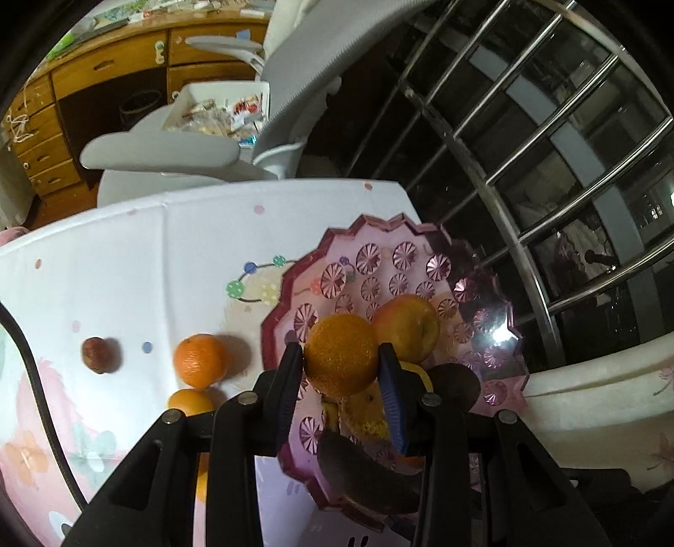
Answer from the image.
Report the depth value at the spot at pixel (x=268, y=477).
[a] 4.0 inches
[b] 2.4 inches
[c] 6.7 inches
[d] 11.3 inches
[c] 6.7 inches
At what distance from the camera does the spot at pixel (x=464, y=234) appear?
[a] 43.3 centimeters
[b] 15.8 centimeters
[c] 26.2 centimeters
[a] 43.3 centimeters
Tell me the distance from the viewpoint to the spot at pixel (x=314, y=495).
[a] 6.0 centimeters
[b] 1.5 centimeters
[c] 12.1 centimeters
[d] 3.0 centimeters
[c] 12.1 centimeters
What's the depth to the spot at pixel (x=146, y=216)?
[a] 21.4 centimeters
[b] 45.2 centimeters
[a] 21.4 centimeters
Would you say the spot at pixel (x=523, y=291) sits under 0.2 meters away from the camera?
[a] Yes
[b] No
[b] No
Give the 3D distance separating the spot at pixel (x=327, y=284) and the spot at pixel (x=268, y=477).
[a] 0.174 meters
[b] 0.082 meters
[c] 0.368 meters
[a] 0.174 meters
